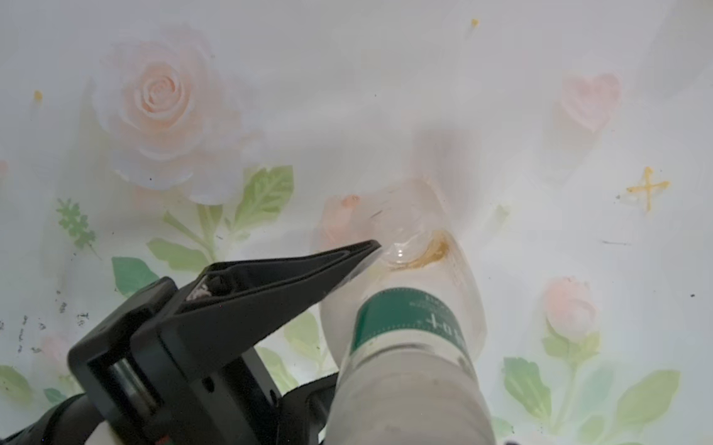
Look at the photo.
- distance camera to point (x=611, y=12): 24.2 centimeters.
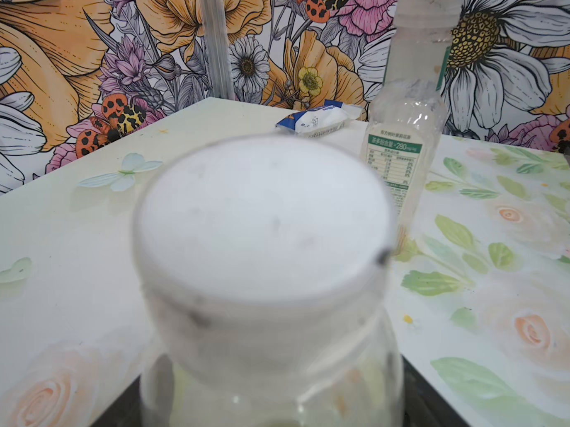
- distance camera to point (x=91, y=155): 47.5 centimeters.
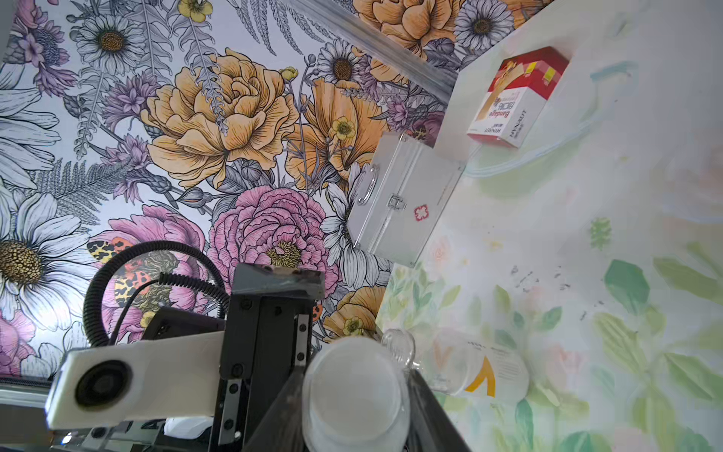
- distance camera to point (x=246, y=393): 16.4 centimeters.
